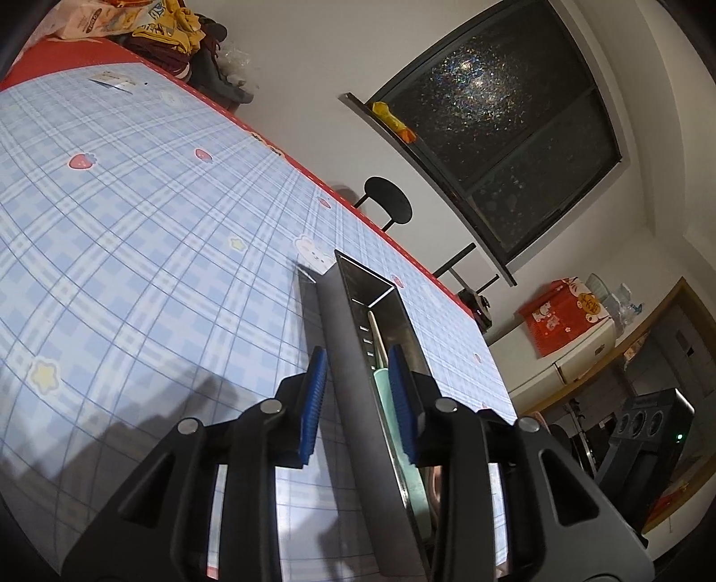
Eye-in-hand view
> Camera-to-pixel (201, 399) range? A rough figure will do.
Roughly 0.12 m
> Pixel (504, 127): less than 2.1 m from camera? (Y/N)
Y
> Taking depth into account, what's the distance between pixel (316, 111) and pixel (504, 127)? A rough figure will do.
Roughly 1.02 m
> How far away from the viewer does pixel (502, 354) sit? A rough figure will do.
Roughly 1.79 m
